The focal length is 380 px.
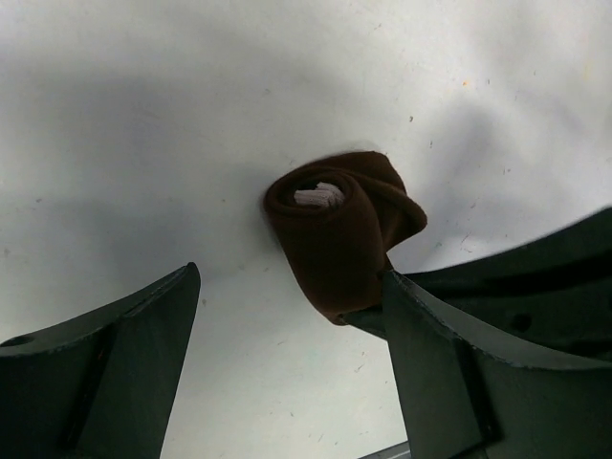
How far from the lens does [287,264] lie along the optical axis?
196mm

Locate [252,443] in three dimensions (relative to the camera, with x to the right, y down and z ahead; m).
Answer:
(-0.034, 0.140, 0.246)

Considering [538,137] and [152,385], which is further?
[538,137]

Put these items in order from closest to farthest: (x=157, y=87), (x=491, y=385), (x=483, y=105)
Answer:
1. (x=491, y=385)
2. (x=157, y=87)
3. (x=483, y=105)

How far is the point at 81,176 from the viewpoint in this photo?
0.421 ft

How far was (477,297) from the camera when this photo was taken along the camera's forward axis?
16.2cm

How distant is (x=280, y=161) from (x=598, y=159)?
34.9 cm

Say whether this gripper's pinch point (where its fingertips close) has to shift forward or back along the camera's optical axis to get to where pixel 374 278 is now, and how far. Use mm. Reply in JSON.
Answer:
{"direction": "forward", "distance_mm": 22}

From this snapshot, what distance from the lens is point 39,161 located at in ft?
0.39

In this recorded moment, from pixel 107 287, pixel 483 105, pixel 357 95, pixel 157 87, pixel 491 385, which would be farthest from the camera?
pixel 483 105

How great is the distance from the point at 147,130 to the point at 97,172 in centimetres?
2.3

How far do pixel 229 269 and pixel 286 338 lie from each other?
0.217ft

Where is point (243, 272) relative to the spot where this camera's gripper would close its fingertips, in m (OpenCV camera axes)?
(-0.024, 0.002, 0.034)

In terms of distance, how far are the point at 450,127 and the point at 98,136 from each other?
0.610ft

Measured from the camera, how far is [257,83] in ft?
0.48

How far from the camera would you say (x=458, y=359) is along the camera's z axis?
0.248ft

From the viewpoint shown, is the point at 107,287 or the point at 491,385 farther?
the point at 107,287

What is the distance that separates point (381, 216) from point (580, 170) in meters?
0.27

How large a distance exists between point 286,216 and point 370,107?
0.07m

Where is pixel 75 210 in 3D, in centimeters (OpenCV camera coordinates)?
(-8.1, -0.7, 13.2)

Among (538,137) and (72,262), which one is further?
(538,137)

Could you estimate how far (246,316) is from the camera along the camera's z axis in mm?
196

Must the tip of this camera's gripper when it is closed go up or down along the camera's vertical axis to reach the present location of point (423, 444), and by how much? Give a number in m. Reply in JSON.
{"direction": "down", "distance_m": 0.038}

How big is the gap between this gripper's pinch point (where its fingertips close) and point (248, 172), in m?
0.05

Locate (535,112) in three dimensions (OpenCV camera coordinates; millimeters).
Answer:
(165, -85, 264)

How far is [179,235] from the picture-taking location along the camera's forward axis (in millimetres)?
157

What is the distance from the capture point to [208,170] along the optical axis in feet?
0.50
